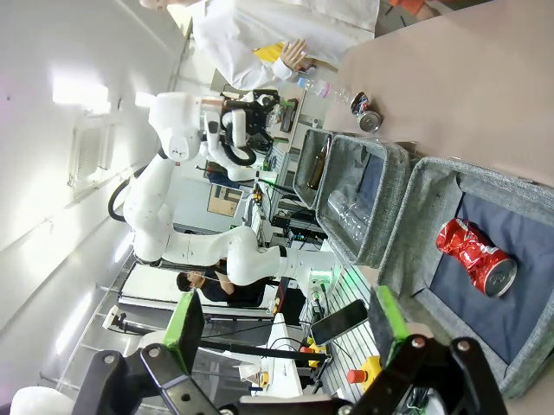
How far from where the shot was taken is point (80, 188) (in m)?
2.803

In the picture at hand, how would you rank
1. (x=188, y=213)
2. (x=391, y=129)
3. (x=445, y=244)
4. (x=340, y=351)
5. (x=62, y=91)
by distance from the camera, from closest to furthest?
(x=445, y=244) → (x=391, y=129) → (x=340, y=351) → (x=62, y=91) → (x=188, y=213)

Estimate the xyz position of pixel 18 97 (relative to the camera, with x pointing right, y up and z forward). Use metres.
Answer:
(-1.889, 0.855, 1.593)

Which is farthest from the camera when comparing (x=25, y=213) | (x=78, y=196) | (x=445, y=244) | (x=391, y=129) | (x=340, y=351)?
(x=78, y=196)

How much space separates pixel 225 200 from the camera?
11.073ft

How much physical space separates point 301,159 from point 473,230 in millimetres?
775

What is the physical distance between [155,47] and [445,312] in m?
4.937

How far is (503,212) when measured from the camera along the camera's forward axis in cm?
32.5

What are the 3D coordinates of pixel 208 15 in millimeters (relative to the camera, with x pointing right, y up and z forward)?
(-271, 776, 1032)

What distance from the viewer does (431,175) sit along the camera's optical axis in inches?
16.45

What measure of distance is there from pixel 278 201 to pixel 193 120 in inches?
73.56

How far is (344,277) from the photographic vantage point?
1.049 metres

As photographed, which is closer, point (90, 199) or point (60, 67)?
point (60, 67)

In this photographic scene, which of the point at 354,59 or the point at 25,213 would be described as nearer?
the point at 354,59

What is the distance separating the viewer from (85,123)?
2.659 meters

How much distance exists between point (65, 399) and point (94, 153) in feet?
10.792

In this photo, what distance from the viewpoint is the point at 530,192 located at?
23.0 centimetres

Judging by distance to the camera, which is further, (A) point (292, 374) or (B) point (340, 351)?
(A) point (292, 374)

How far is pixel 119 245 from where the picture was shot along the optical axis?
427.0cm

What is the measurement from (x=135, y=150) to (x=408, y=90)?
4.334 metres

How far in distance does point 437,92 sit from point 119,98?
3.806 metres

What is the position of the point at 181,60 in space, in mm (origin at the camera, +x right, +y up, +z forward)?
(-1803, 2878, 5201)

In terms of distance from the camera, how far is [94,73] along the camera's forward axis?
260.8 centimetres
